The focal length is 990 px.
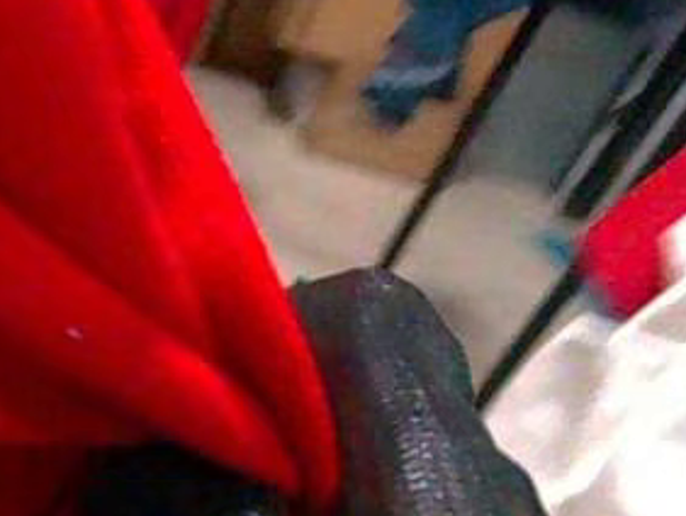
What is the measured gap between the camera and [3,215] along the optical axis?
0.054 m

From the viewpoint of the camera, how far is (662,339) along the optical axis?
398 millimetres

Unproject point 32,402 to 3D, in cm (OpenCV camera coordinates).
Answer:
(-2.0, 0.9, 6.0)

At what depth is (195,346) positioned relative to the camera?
0.201 ft

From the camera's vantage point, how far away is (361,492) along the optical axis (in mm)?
64

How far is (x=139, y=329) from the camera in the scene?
5.8cm

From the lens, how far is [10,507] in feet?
0.227

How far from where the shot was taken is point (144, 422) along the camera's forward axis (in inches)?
2.44

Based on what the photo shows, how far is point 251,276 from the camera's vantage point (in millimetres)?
62

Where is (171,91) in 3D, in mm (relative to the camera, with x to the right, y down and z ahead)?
(-11, -10, 61)

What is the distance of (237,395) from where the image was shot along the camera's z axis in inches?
2.48

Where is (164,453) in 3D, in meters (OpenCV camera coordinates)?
(-0.012, 0.013, 0.065)
